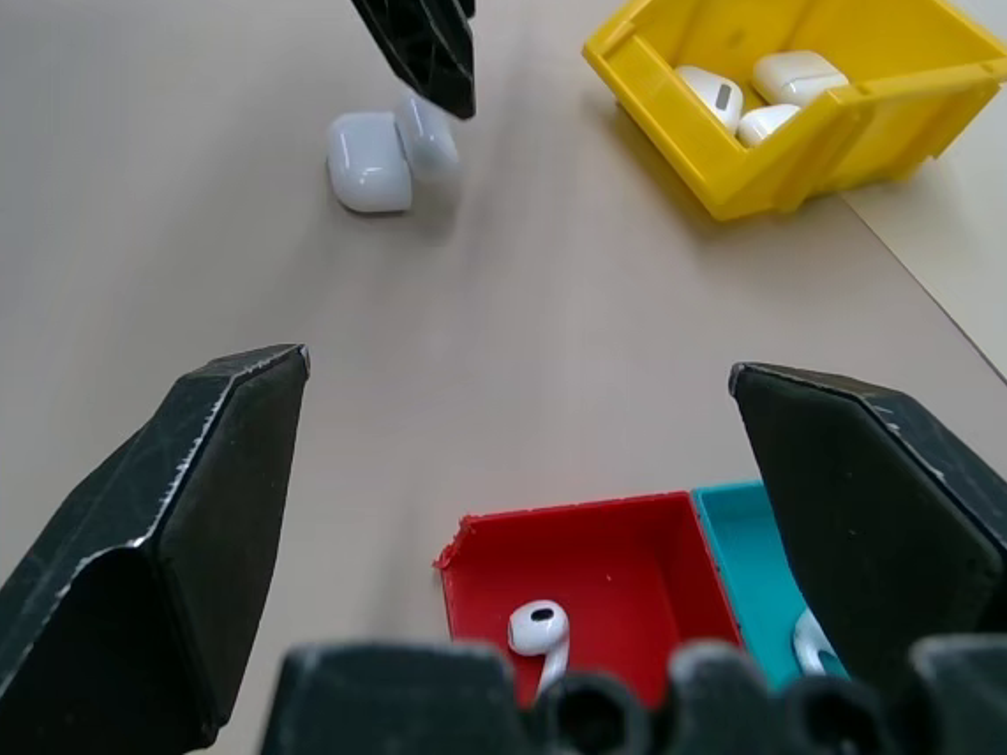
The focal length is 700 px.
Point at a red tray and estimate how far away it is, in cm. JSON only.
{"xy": [628, 568], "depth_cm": 20.9}
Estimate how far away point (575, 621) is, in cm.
19.8
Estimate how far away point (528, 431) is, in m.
0.24
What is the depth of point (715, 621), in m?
0.19
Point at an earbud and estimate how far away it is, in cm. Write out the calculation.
Pixel: (538, 623)
Edges: (521, 655), (568, 627)
Size in the image = sqrt((568 - 521)^2 + (655 - 627)^2) = 55 px
Physical size ≈ 1.4 cm
Distance = focal length * physical size / size in the image = 700 * 1.4 / 55 = 17.8 cm
